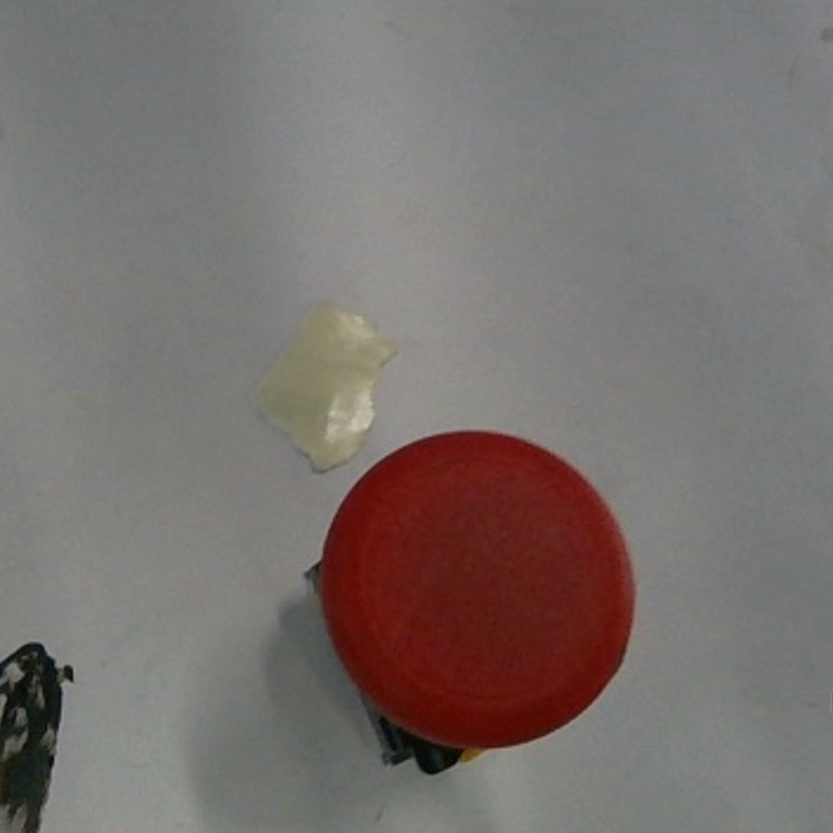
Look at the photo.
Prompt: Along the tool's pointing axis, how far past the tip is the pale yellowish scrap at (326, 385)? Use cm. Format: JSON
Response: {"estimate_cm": 9.9}

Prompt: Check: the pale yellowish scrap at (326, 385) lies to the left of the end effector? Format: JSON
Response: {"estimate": true}

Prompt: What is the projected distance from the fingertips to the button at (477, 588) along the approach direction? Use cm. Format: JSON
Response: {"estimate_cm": 1.2}

